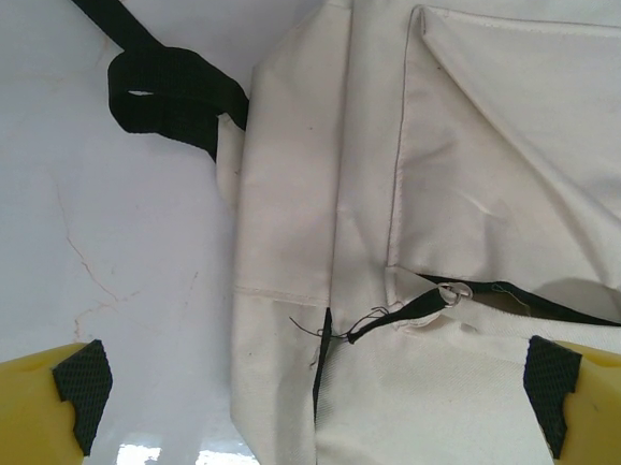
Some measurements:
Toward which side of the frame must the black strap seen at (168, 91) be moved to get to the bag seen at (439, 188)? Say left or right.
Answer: right
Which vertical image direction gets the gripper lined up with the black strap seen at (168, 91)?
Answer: up
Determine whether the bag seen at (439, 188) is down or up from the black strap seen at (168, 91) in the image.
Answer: down
